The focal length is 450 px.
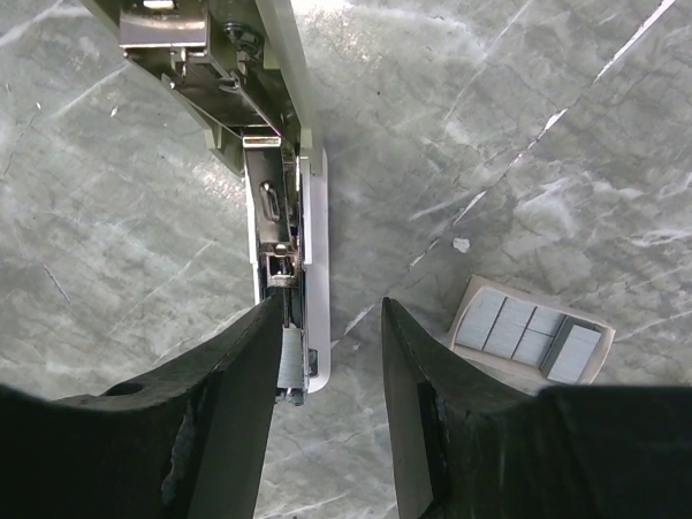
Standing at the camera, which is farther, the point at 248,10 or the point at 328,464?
the point at 328,464

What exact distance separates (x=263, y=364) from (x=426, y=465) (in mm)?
62

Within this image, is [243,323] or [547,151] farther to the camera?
[547,151]

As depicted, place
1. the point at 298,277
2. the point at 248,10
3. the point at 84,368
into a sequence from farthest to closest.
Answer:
the point at 84,368
the point at 298,277
the point at 248,10

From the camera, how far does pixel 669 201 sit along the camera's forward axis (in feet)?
0.56

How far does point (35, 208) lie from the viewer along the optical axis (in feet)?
0.60

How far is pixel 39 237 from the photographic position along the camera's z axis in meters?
0.19

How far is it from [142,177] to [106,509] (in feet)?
0.49

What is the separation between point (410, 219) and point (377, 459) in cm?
11.3

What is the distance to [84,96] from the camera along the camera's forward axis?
16.9 centimetres

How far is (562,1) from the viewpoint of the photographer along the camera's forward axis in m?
0.15

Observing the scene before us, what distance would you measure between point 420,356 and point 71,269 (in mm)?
162

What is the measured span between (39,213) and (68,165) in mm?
25

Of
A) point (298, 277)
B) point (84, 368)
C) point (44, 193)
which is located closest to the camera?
point (298, 277)

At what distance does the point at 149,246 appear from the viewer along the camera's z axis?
0.18m

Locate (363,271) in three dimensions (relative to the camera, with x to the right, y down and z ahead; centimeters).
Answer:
(0.7, 0.5, 18.4)

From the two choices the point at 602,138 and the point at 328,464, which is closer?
the point at 602,138

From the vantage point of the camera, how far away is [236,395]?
0.302 feet

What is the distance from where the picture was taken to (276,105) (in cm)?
11.2

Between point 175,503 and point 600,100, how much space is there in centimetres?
17.7

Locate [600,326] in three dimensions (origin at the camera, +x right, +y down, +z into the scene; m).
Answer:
(0.103, 0.027, 0.183)

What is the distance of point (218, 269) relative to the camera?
7.33 inches

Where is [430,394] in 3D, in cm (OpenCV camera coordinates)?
(1.3, 2.2, 7.3)
